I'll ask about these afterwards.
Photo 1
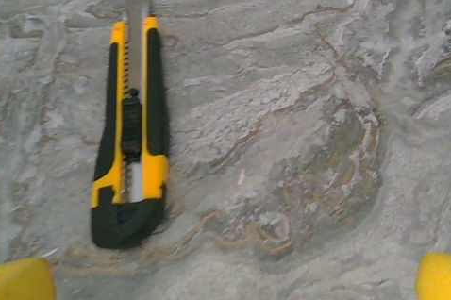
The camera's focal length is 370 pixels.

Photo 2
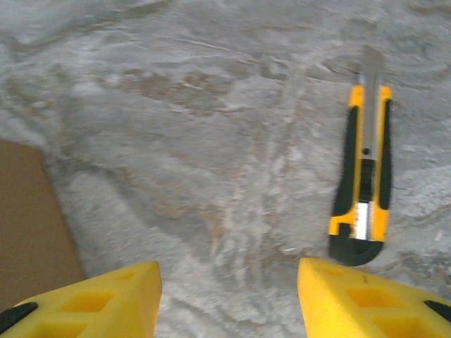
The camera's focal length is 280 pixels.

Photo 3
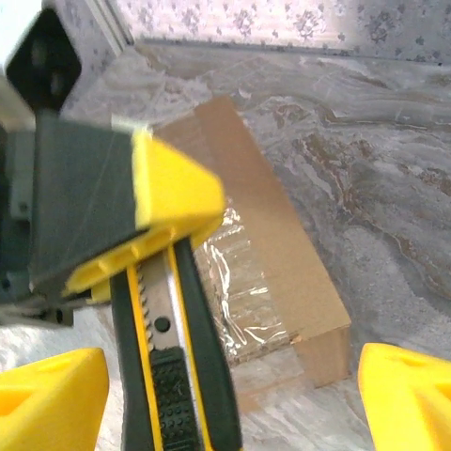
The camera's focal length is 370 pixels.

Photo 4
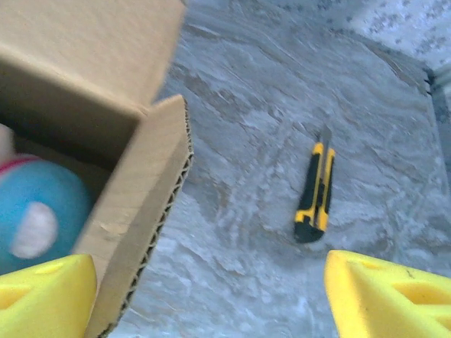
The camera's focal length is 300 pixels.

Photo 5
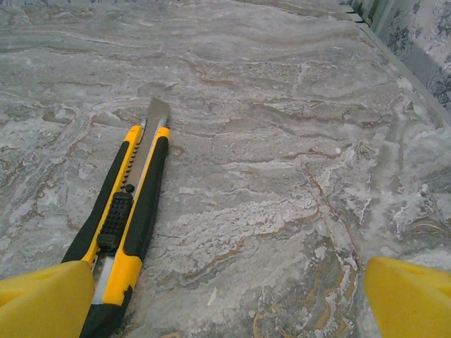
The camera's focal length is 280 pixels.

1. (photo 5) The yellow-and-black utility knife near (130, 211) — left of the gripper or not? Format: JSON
{"value": true}
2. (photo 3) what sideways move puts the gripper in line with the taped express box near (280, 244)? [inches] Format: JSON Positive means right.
{"right_in": 1.3}
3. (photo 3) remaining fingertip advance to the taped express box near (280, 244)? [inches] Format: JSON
{"value_in": 5.6}
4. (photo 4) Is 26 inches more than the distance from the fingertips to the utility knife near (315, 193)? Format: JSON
{"value": true}
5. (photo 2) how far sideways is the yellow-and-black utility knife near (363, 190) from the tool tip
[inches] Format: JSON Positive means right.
{"right_in": 4.0}
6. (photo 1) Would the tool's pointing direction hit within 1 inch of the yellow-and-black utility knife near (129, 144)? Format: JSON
{"value": false}
